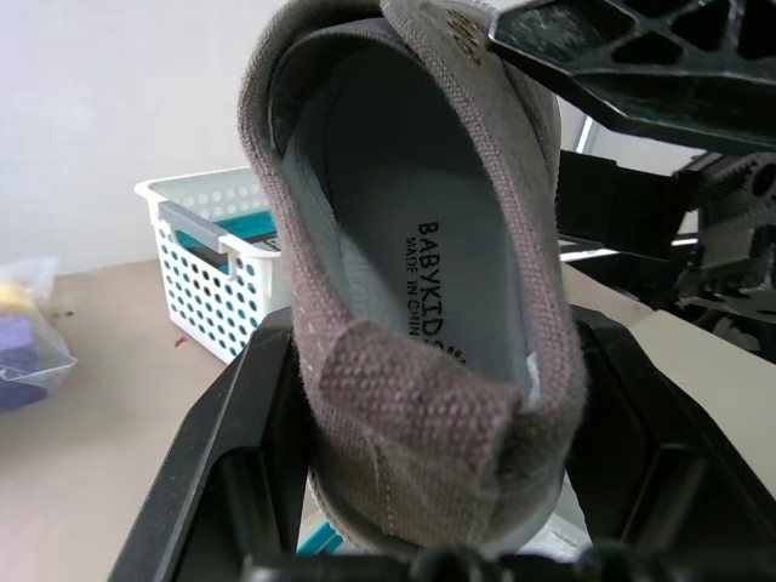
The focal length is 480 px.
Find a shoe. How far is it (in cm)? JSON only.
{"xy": [473, 326], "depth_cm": 10.8}
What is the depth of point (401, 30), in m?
0.071
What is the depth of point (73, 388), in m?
0.365
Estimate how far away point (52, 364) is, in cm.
35.1
